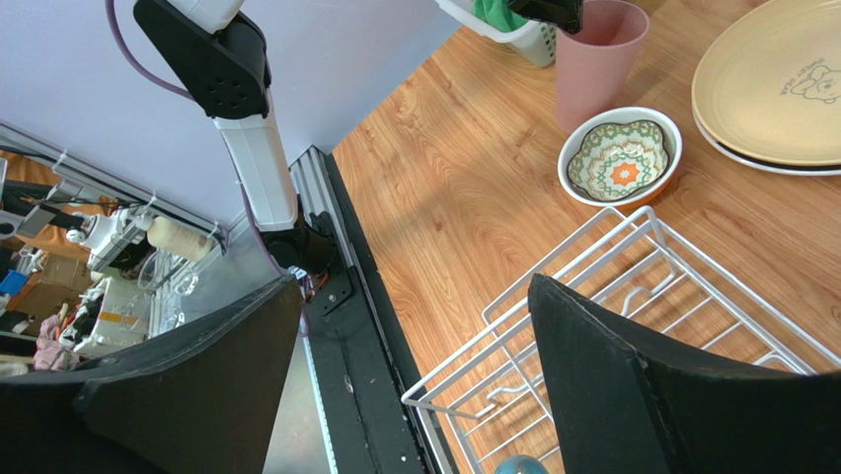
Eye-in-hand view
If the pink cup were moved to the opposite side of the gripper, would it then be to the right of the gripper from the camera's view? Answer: no
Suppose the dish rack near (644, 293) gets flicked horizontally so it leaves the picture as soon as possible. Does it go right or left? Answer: right
